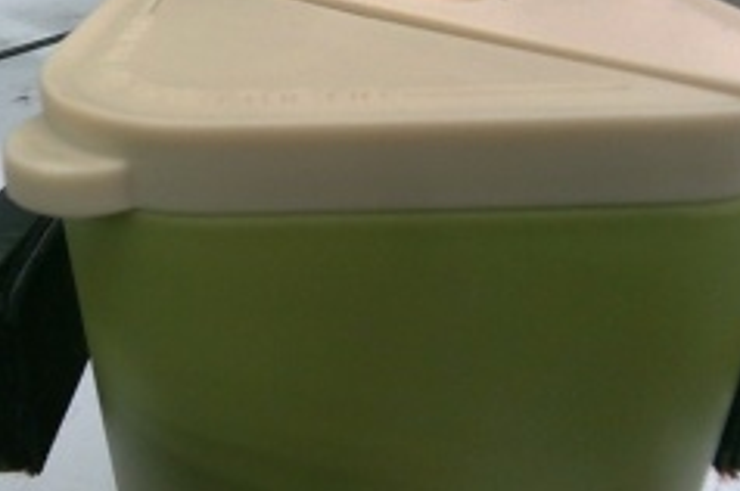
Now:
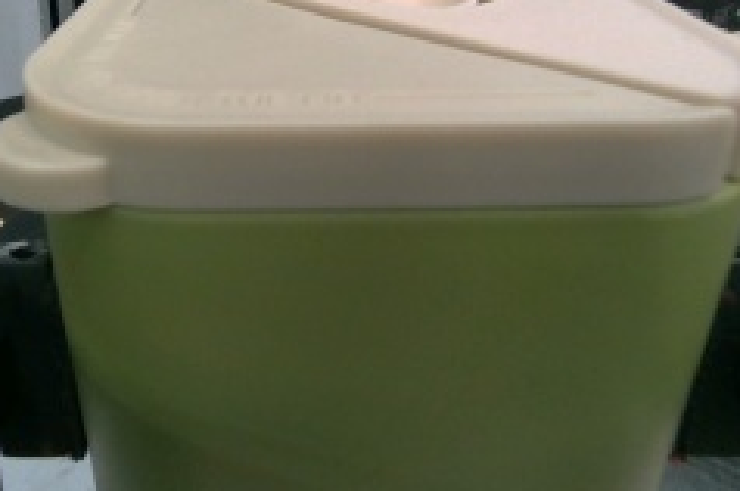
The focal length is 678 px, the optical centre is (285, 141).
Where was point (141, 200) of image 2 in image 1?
moved
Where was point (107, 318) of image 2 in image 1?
on the gripper
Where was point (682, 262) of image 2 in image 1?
on the gripper
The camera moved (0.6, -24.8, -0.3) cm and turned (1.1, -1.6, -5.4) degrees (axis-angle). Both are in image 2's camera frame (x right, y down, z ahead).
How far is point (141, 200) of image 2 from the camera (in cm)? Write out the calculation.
Same point in image 1: it moved, so can't triangulate
Depth ≈ 5.3 cm
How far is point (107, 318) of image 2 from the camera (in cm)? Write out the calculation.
Same point in image 1: it moves with the camera, so can't triangulate
Depth ≈ 6.1 cm
